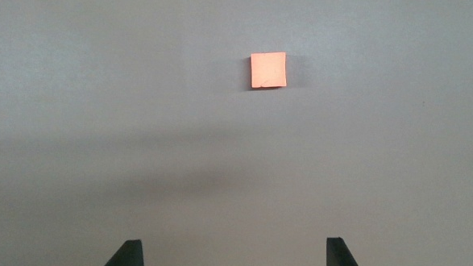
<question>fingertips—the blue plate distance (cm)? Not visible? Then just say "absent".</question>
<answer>absent</answer>
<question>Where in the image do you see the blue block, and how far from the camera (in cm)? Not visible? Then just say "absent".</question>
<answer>absent</answer>
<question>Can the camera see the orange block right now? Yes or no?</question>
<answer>Yes</answer>
